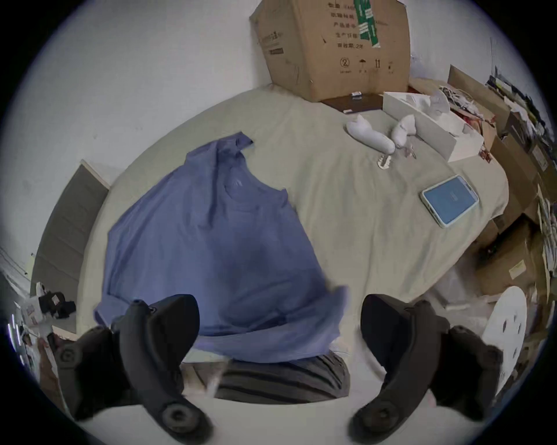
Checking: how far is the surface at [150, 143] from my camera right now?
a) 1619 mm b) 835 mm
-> b
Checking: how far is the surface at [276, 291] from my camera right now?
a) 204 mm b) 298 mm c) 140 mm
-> a
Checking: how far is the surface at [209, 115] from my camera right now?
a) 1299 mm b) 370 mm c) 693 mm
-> c
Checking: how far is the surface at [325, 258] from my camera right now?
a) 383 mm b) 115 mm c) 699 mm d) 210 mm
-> d
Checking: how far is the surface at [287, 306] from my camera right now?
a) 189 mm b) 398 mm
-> a
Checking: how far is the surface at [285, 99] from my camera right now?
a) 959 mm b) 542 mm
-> b
